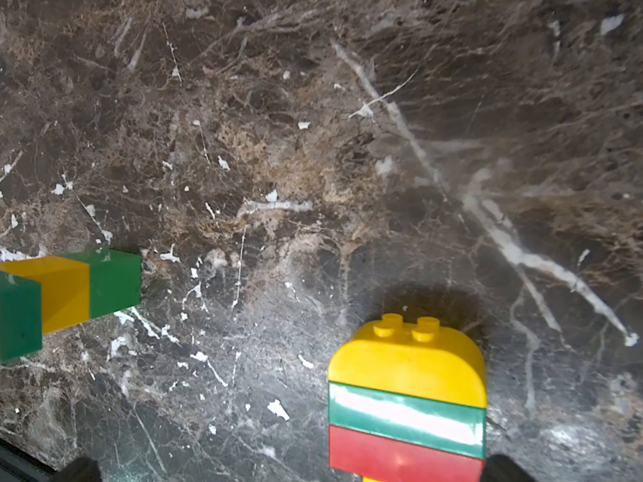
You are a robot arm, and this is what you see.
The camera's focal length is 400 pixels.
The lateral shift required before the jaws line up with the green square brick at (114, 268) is 4.3 inches left.
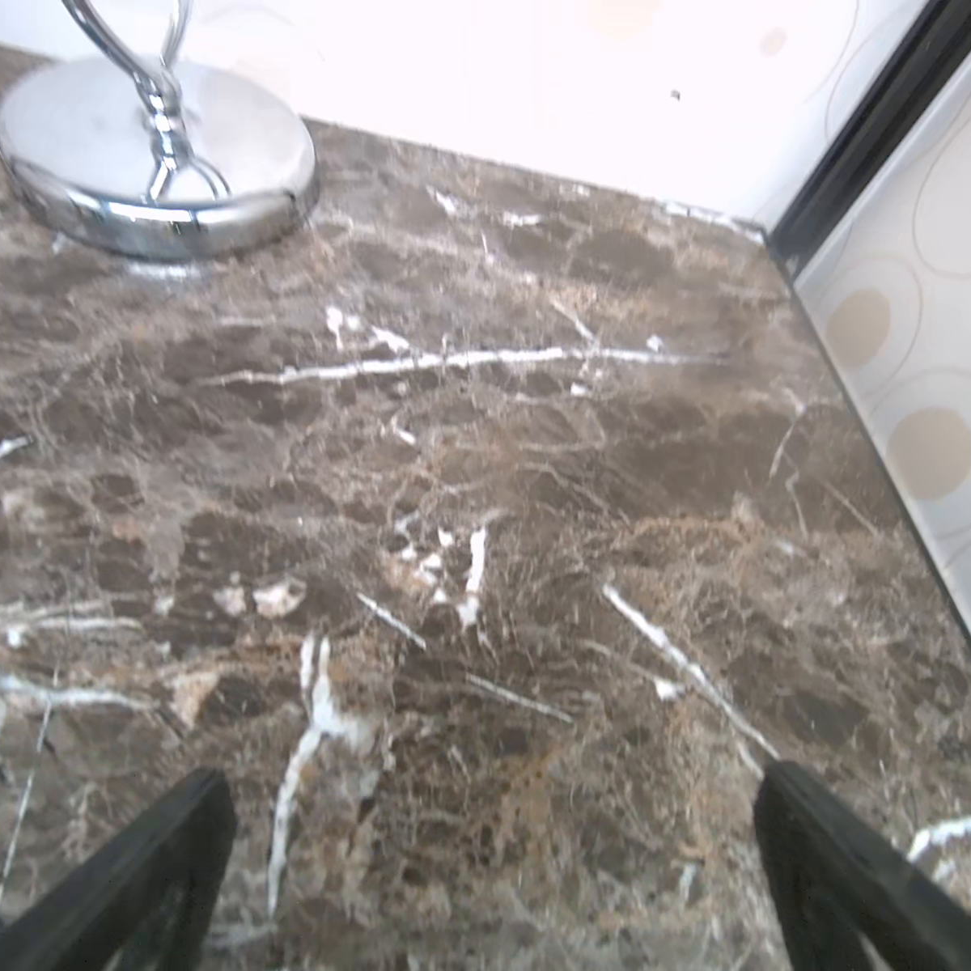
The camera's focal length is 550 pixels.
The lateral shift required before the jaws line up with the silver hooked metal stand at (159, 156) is 6.6 inches left.
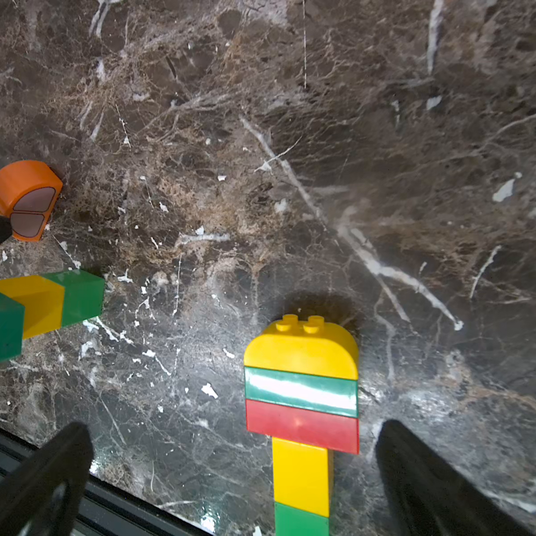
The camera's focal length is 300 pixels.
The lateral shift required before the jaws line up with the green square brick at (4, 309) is 5.4 inches left.
